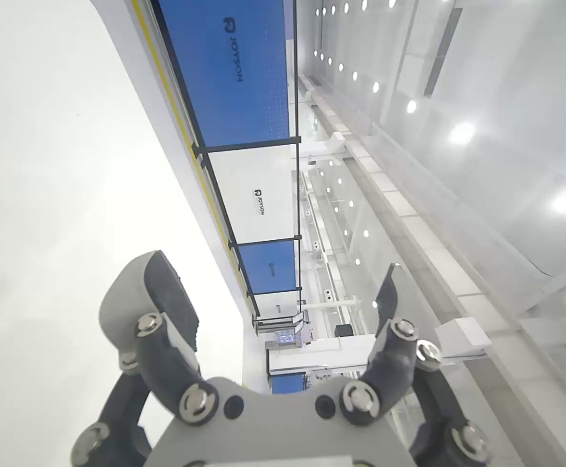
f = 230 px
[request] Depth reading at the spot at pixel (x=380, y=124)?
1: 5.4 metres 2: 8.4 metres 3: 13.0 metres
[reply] 1
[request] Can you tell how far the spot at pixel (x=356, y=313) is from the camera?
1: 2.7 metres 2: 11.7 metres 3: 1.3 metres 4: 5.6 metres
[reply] 4
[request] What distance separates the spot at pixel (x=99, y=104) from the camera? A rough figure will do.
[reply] 0.3 metres
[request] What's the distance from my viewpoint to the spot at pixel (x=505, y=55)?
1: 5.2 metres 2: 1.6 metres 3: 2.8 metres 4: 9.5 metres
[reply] 3
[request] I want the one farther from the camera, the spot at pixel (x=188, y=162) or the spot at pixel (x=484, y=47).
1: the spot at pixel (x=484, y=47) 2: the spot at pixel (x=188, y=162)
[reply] 1
